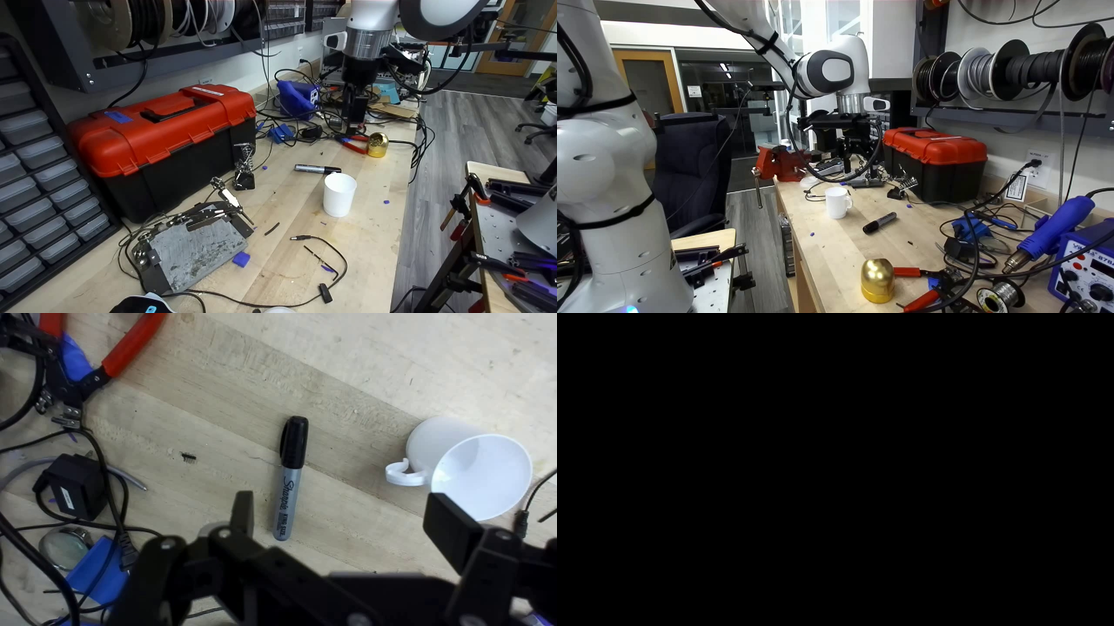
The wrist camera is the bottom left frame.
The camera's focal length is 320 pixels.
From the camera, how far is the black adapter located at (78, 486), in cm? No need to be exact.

About 31 cm.

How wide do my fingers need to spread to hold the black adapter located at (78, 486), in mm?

About 72 mm.

